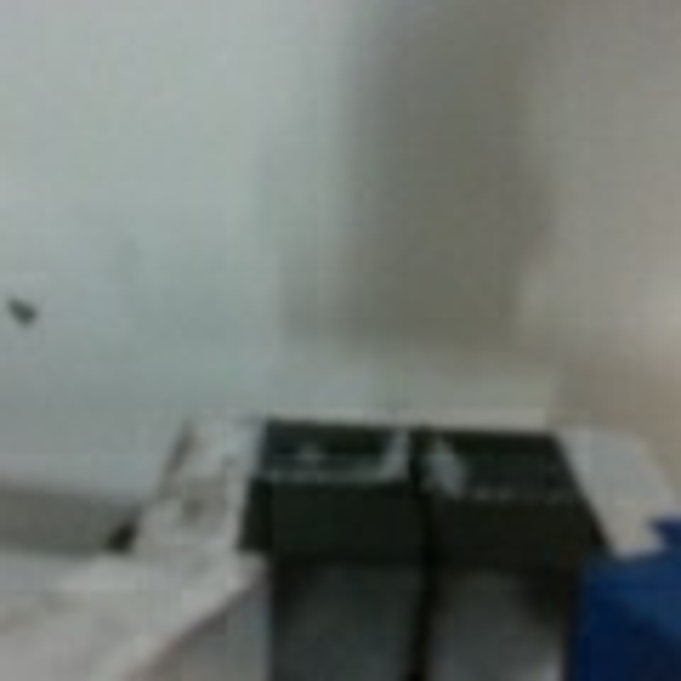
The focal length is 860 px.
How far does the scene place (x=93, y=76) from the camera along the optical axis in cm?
6.9

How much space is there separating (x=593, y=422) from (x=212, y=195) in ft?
0.129

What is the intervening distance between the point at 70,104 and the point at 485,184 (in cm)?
3.4

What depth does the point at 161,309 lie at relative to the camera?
0.076m

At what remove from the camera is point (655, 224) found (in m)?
0.072

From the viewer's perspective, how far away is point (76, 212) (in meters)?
0.073

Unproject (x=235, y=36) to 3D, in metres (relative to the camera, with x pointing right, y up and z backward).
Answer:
(-0.010, 0.026, -0.067)

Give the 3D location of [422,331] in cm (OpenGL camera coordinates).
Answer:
(0.5, 0.3, -7.6)

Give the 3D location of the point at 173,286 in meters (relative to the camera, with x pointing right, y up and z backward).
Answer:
(-0.017, 0.007, -0.075)

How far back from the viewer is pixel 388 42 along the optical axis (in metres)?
0.067

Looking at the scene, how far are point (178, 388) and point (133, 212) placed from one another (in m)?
0.016

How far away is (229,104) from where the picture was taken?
69 millimetres

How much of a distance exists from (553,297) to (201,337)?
31 millimetres

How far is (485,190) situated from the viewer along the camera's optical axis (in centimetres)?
7.1

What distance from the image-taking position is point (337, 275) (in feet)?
0.244

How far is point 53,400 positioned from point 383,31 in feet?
0.144

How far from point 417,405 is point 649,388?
0.82 inches

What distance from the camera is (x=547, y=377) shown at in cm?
7.7
